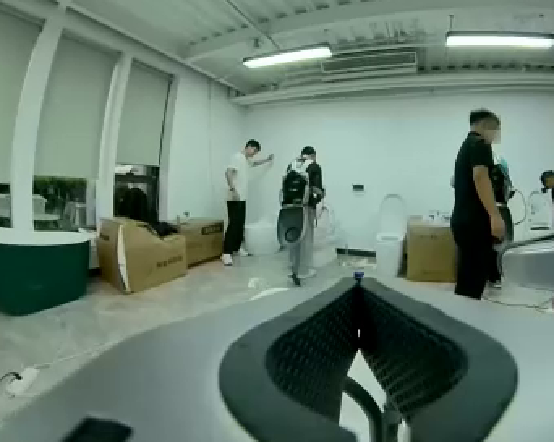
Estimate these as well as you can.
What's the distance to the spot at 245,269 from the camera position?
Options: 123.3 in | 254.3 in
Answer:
123.3 in
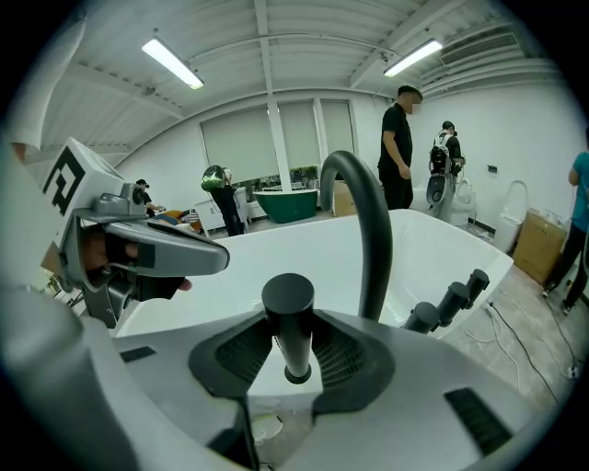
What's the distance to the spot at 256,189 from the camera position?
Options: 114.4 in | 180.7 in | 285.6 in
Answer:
114.4 in
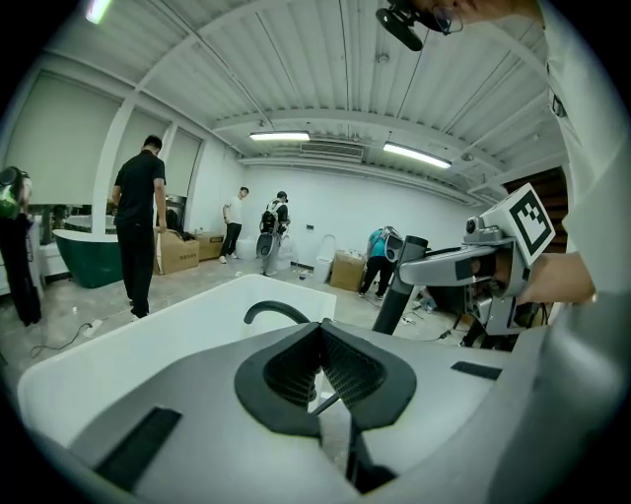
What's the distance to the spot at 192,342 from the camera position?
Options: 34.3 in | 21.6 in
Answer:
21.6 in
